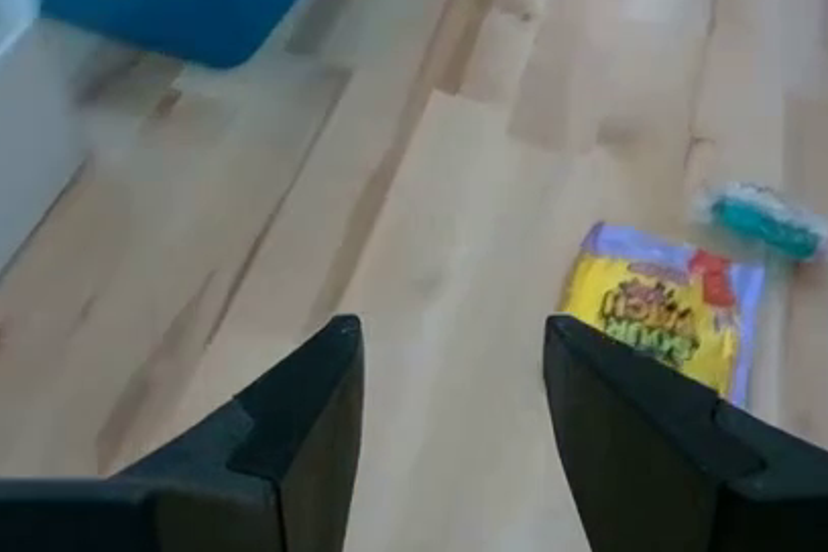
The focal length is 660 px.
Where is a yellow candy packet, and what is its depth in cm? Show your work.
Pixel: (668, 296)
Opposite edges: (567, 282), (751, 336)
Size in the image = sqrt((751 - 567)**2 + (336 - 282)**2) = 192 px
True size ~ 7.7 cm
Depth = focal length * true size / size in the image = 660 * 7.7 / 192 = 26.5 cm
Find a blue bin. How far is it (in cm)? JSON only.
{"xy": [198, 15], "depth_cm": 32.2}
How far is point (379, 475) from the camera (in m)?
0.24
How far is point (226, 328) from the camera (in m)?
0.27
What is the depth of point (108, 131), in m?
0.33
